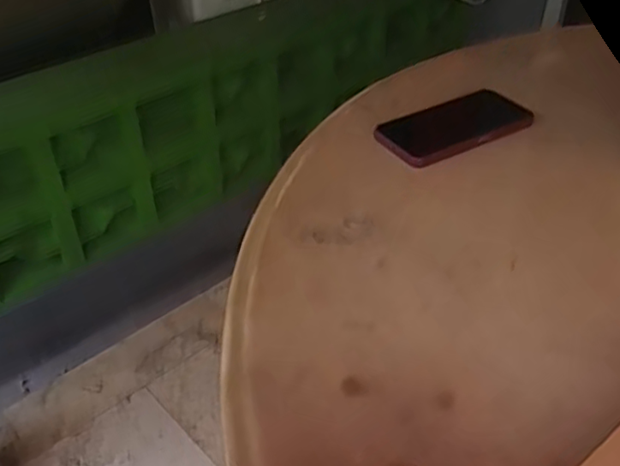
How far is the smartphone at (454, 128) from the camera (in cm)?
68.6
